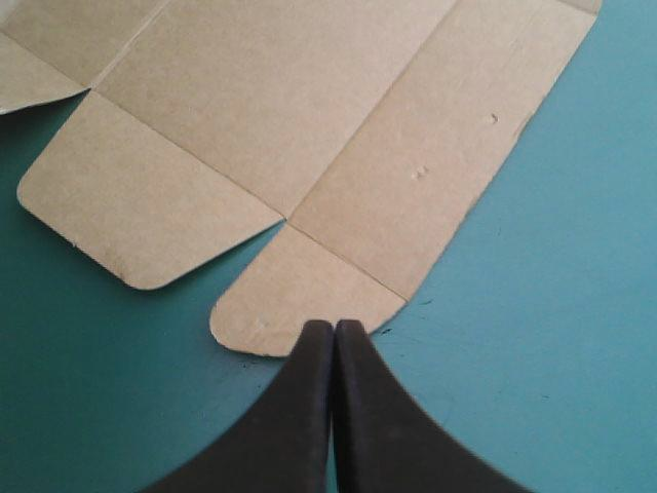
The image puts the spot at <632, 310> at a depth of 22.6 cm.
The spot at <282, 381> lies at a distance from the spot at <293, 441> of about 1.8 cm.
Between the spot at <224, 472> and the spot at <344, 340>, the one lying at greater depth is the spot at <344, 340>.
